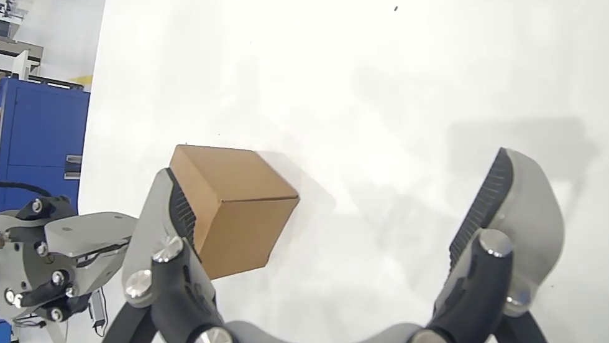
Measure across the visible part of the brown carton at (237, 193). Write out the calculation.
Physical size ≈ 11.4 cm
Opposite edges: (224, 148), (260, 267)
Size in the image = √((260 − 224)² + (267 − 148)²) = 124 px
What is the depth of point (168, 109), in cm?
43.1
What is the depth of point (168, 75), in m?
0.44
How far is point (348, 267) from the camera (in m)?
0.23
